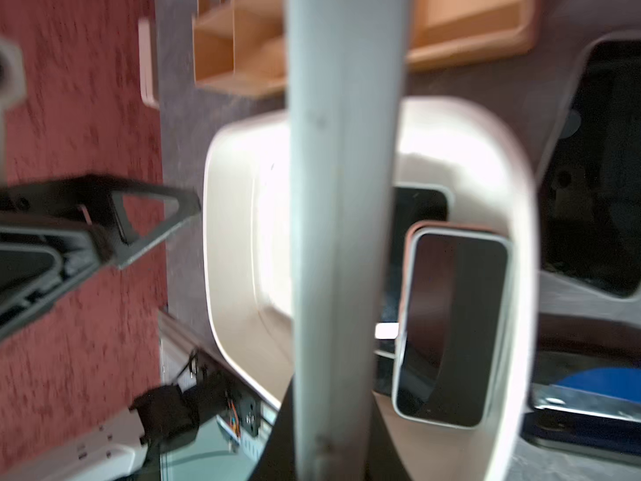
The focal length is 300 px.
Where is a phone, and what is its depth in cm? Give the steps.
Pixel: (458, 260)
Edge pixels: (439, 424), (462, 226)
Span in pixels = sqrt((462 - 439)^2 + (424 - 226)^2) = 199 px
True span: about 16.2 cm
Distance from the camera = focal length * true span / span in pixels = 300 * 16.2 / 199 = 24.4 cm
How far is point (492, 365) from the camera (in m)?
0.236
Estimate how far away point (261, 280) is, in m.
0.446
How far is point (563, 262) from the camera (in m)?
0.210
